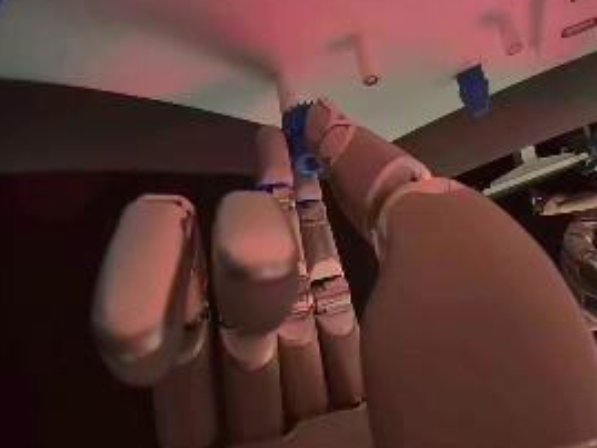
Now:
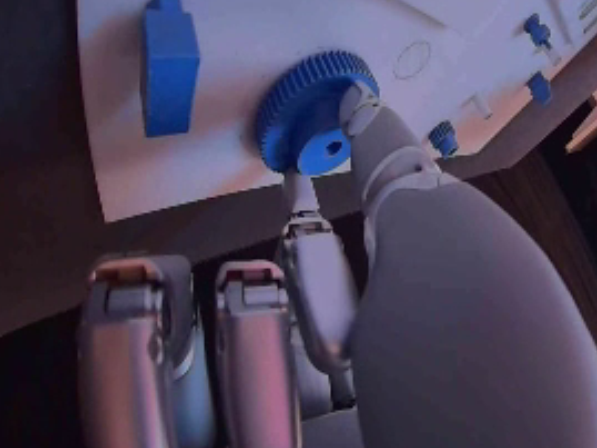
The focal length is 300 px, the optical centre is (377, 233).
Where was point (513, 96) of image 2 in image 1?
[432, 86]
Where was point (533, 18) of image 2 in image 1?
out of view
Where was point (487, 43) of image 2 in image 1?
out of view
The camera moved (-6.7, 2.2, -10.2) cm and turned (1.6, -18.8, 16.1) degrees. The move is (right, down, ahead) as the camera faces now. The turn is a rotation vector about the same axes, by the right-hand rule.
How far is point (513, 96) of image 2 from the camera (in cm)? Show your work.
Match in image 1: (432, 86)
Lens distortion: too large to triangulate
Depth ≈ 28.5 cm
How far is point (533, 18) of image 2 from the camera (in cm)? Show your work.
Match in image 1: out of view, so can't triangulate
Depth ≈ 16.6 cm
